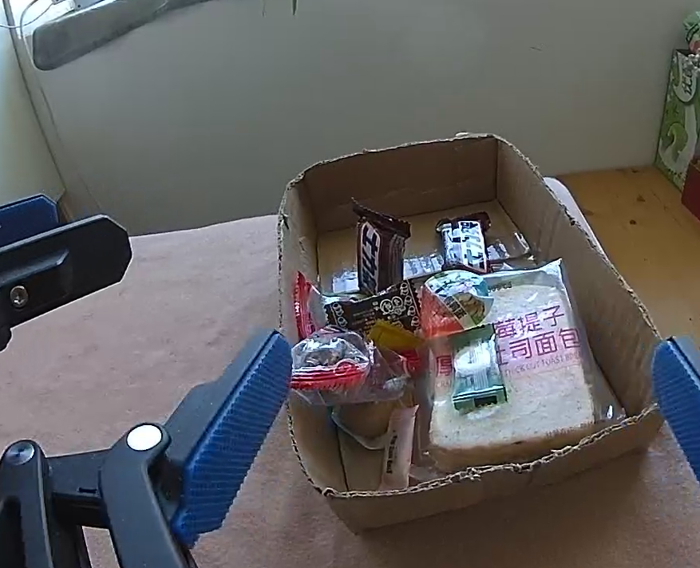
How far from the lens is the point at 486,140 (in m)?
0.359

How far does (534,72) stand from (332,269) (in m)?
0.561

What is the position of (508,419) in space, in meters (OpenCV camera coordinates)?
(0.071, 0.065, 0.217)

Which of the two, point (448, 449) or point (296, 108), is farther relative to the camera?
point (296, 108)

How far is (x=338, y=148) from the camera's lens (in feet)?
2.646

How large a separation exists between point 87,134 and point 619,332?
0.896 m

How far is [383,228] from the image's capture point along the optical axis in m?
0.288

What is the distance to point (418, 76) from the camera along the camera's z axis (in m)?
0.718

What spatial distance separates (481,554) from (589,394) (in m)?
0.095

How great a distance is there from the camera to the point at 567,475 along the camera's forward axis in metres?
0.209

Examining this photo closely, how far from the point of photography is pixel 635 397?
0.727 feet

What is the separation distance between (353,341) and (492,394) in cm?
7.0

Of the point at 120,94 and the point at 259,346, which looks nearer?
the point at 259,346

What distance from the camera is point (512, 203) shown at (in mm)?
358

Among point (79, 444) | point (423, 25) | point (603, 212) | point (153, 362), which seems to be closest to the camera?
point (79, 444)

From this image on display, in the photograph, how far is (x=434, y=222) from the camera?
0.387 meters

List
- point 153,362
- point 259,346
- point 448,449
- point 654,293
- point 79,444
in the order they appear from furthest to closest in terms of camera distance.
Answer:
point 654,293, point 153,362, point 79,444, point 448,449, point 259,346

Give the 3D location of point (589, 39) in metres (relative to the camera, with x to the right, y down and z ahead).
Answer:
(0.377, -0.394, 0.654)

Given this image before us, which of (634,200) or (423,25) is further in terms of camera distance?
(634,200)

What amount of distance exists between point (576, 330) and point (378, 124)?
621 millimetres

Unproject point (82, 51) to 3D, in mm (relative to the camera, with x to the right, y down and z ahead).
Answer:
(-487, -361, 691)

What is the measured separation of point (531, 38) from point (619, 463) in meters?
0.675

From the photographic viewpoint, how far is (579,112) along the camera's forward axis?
747mm
